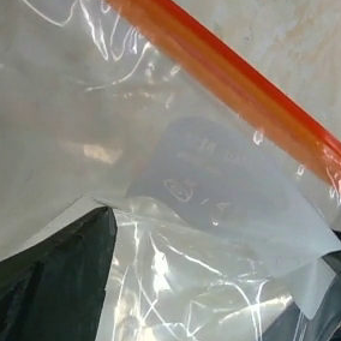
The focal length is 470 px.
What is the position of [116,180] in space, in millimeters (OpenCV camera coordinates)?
(-31, 6, 284)

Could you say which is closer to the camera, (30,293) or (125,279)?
(30,293)

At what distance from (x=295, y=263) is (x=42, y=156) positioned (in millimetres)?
136

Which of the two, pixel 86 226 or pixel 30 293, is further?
pixel 86 226

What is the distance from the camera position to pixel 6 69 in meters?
0.227

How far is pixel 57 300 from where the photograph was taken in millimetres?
107

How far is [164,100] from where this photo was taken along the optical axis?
29.7cm

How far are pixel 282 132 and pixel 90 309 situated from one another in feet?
0.369

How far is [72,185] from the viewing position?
26.4 cm

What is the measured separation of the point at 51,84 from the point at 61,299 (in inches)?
6.18

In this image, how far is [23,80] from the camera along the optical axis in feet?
0.768

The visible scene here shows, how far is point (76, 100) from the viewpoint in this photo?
0.841 ft

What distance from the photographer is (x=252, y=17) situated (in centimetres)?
35.4

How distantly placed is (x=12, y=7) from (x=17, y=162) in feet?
0.238

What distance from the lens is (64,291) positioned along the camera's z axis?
0.111m

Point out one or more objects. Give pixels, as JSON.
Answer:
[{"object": "bag", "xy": [192, 280]}]

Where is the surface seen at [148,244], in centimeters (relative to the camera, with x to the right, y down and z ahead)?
(-1.3, 4.6, 29.8)

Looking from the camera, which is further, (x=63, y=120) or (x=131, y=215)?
(x=131, y=215)
